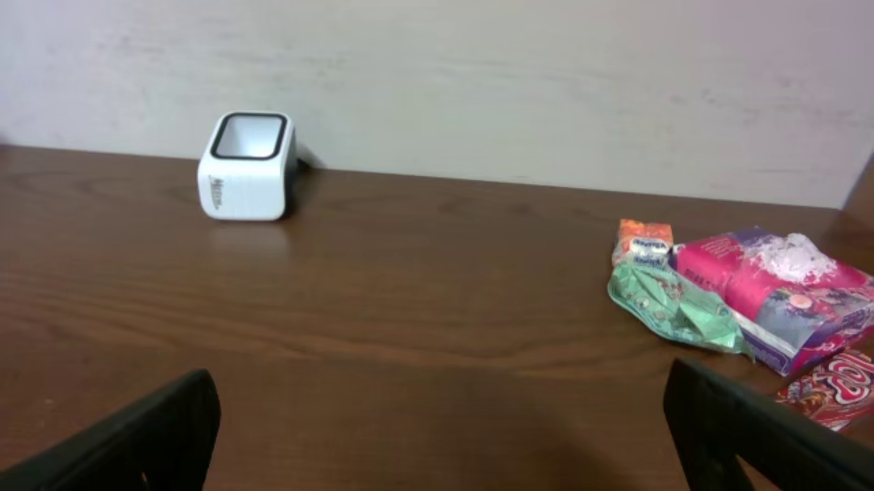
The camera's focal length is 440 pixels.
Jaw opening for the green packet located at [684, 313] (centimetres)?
4.6 cm
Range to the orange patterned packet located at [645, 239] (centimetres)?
43.8 cm
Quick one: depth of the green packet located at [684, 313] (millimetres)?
330 mm
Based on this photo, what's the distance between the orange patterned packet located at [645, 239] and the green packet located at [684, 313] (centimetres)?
12.3 cm
